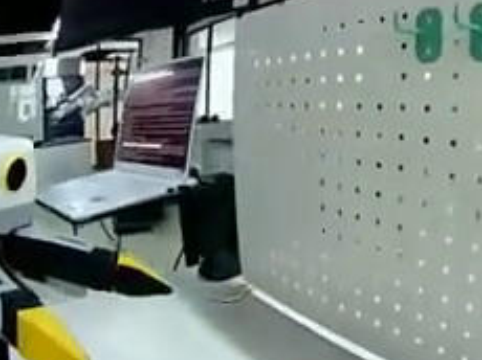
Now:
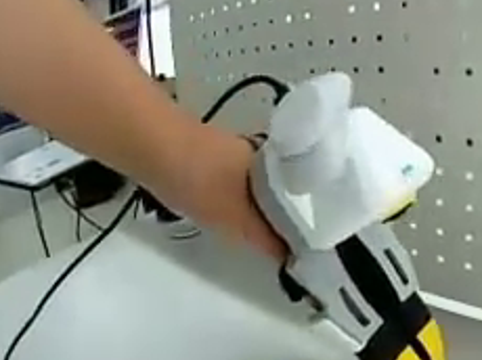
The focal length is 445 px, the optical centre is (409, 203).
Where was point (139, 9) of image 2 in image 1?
[201, 53]
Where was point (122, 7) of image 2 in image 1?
[185, 45]
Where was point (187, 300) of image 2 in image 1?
out of view
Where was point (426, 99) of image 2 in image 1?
out of view
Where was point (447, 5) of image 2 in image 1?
out of view
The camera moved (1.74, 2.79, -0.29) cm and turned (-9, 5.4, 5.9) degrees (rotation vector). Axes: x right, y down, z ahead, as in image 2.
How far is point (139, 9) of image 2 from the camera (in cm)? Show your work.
Match in image 1: (201, 53)
Lens distortion: too large to triangulate
Depth by eye ≈ 67.0 cm
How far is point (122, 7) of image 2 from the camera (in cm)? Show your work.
Match in image 1: (185, 45)
Lens distortion: too large to triangulate
Depth by eye ≈ 71.6 cm
